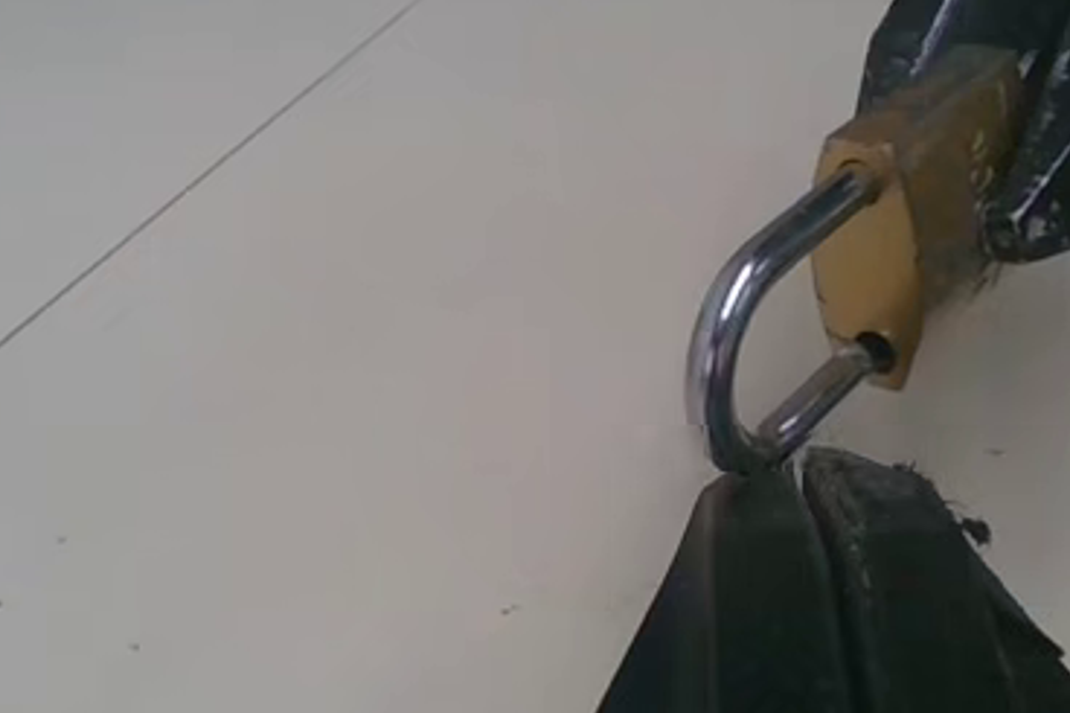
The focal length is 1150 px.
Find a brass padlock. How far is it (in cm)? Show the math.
Position in the image: (888, 219)
Edges: (710, 451), (1020, 74)
Span in the image = √((1020 − 710)² + (451 − 74)²) = 488 px
True span ≈ 4.2 cm
Depth = focal length × true span / span in the image = 1150 × 4.2 / 488 = 9.9 cm
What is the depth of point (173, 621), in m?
0.211
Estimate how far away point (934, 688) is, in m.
0.065
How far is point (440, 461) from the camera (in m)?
0.243
